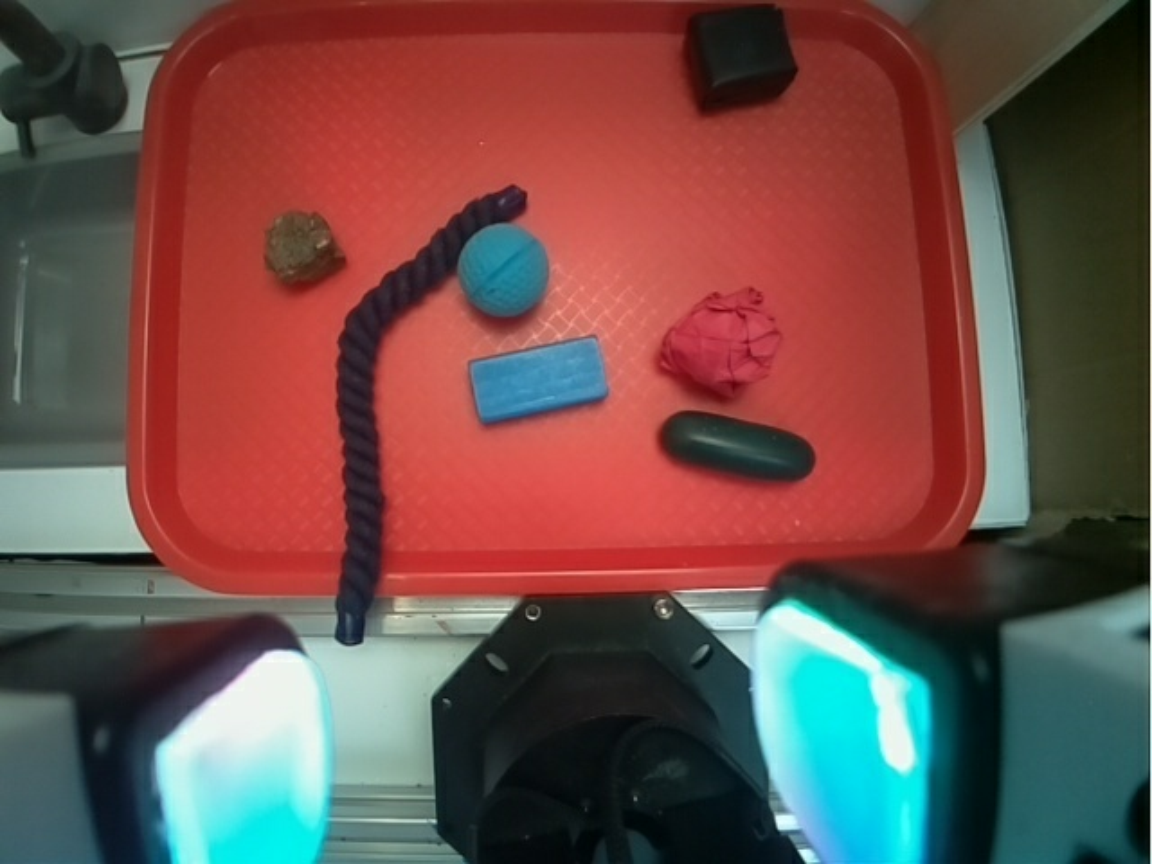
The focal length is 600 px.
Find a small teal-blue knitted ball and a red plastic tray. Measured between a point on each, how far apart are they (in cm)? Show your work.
Small teal-blue knitted ball: at (501, 269), depth: about 25.4 cm
Red plastic tray: at (373, 116), depth: about 29.3 cm
Difference across the image: about 11.3 cm
Depth difference = 29.3 - 25.4 = 3.9 cm
Distance = sqrt(difference across the image^2 + depth difference^2) = sqrt(11.3^2 + 3.9^2) = 12.0 cm
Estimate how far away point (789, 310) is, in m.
0.291
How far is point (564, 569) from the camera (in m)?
0.269
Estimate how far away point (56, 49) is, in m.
0.259
